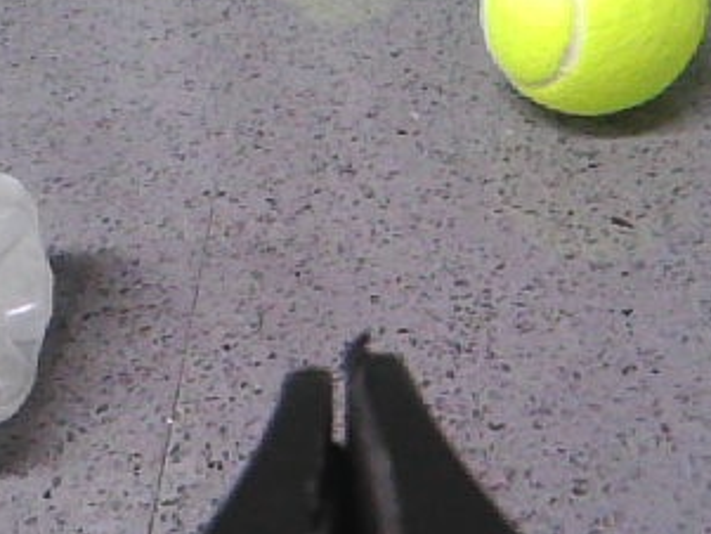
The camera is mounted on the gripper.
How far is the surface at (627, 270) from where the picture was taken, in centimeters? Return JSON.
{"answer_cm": 32.4}
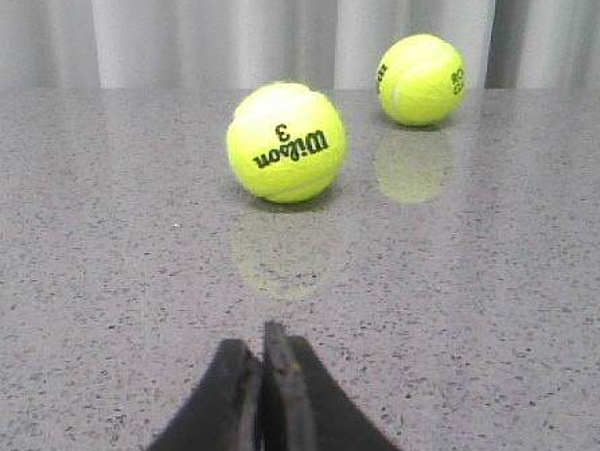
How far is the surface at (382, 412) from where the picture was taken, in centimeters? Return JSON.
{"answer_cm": 22.3}
